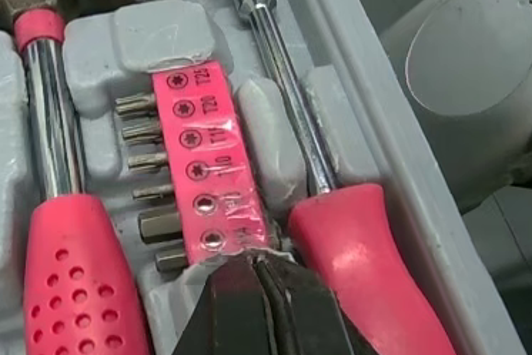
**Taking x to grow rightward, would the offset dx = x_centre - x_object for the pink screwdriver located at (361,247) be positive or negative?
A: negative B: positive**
A

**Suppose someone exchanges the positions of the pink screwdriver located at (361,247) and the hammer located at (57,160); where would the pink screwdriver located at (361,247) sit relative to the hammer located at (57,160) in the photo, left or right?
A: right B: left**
B

